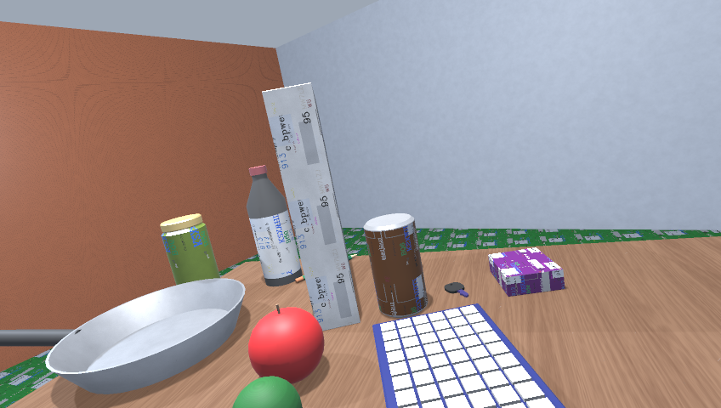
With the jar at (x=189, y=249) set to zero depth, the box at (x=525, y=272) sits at -15.6 cm.
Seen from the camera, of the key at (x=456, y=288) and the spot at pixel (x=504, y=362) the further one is the key at (x=456, y=288).
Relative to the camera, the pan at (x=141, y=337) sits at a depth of 53.3 cm.
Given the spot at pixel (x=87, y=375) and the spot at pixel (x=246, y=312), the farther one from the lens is the spot at pixel (x=246, y=312).
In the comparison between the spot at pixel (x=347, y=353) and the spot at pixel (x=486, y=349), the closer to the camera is the spot at pixel (x=486, y=349).
